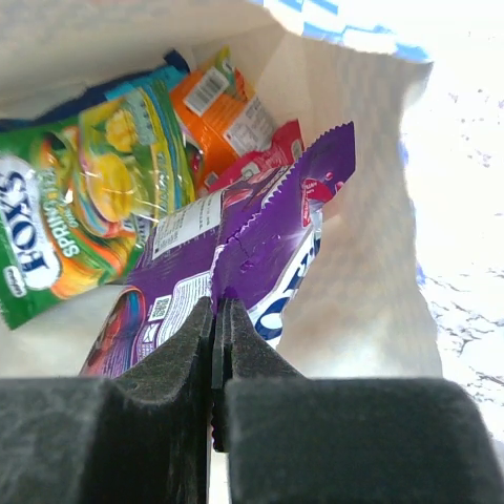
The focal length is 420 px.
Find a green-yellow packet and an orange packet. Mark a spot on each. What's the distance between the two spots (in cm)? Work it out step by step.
Green-yellow packet: at (68, 211), depth ≈ 29.0 cm
Orange packet: at (221, 110), depth ≈ 31.2 cm
Gap across the image ≈ 13.2 cm
Depth gap = 31.2 − 29.0 = 2.2 cm
Distance = √(gap across the image² + depth gap²) = √(13.2² + 2.2²) = 13.4 cm
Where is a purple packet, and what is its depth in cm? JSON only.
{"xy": [261, 221], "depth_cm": 14.4}
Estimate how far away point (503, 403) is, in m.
0.32
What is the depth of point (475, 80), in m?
0.42
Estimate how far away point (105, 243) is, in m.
0.30
